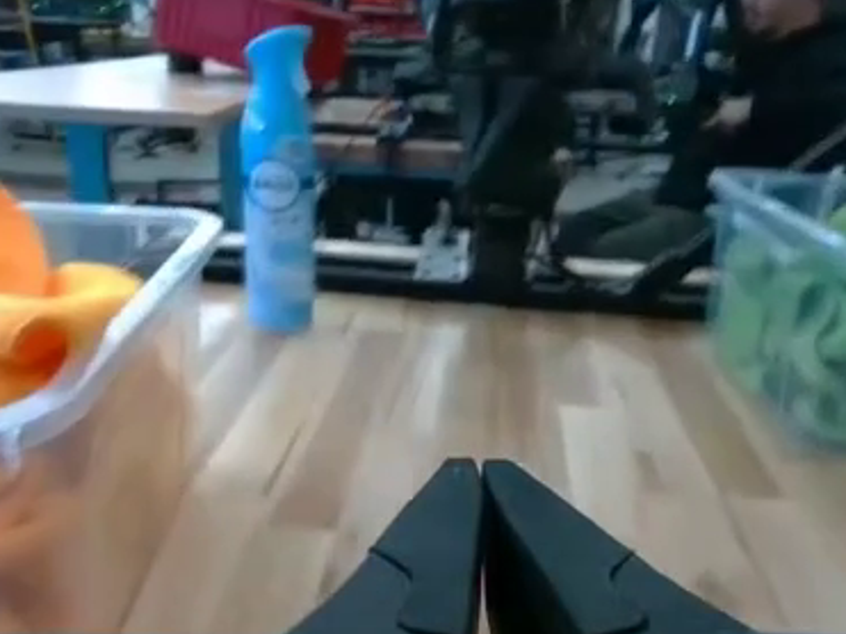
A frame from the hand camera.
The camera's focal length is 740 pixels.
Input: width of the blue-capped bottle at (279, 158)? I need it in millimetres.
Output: ~57 millimetres.
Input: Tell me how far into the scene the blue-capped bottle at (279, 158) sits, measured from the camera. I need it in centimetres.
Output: ~58.3 centimetres.
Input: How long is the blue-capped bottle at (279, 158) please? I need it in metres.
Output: ~0.240 metres.
